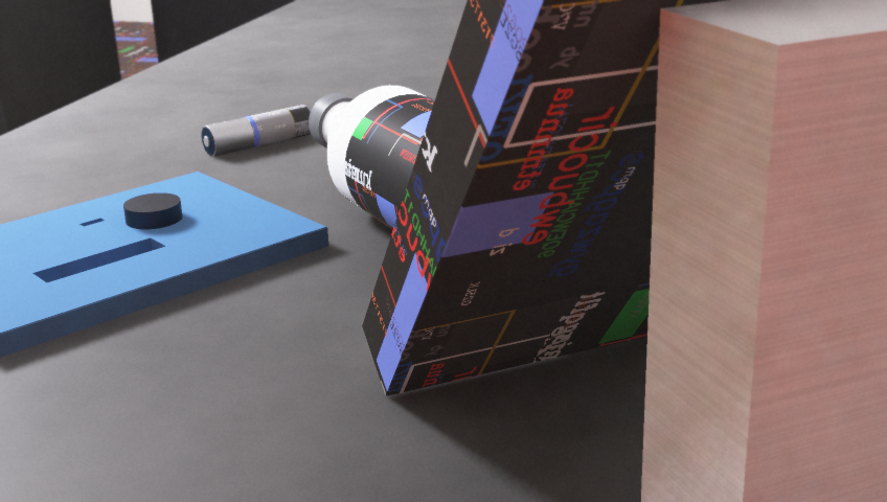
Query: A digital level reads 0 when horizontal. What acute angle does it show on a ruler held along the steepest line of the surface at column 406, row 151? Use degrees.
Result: 48 degrees.
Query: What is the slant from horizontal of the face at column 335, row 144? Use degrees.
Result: 72 degrees.
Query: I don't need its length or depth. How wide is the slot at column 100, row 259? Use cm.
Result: 1.5 centimeters.
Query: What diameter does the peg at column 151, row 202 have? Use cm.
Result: 2.7 centimeters.
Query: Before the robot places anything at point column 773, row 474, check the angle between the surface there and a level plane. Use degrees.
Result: 90 degrees.
